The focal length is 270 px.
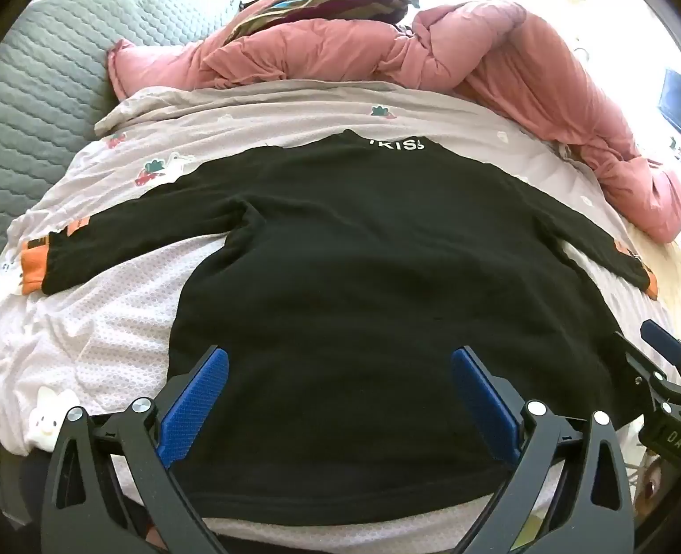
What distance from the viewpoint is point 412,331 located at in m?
0.188

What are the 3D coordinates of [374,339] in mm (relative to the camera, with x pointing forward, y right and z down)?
(181, 23, 42)

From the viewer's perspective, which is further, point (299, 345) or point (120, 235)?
point (120, 235)

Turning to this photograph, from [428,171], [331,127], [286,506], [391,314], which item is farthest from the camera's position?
[331,127]

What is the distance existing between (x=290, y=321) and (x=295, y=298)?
17mm

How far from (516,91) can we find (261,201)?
2.252 feet

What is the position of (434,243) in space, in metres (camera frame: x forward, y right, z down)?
(0.246, 0.088, -0.031)

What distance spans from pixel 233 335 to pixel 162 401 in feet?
0.309

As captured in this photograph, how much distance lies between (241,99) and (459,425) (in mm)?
656

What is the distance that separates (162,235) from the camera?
228 mm

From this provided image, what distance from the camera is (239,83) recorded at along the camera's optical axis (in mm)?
471

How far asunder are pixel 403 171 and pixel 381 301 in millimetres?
215

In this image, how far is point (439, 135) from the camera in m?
0.418

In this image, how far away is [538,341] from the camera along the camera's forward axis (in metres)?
0.177

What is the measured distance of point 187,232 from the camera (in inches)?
9.25

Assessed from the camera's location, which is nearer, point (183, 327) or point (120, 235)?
point (183, 327)

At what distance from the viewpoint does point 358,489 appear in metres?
0.121

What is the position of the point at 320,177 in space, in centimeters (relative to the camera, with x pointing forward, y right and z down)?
(31.1, -2.3, -11.8)

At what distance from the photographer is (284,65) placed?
465mm

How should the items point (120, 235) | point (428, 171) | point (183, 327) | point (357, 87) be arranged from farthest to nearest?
1. point (357, 87)
2. point (428, 171)
3. point (120, 235)
4. point (183, 327)

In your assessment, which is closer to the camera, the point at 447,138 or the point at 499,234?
the point at 499,234

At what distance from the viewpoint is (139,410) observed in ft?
0.198

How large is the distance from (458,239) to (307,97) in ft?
1.517
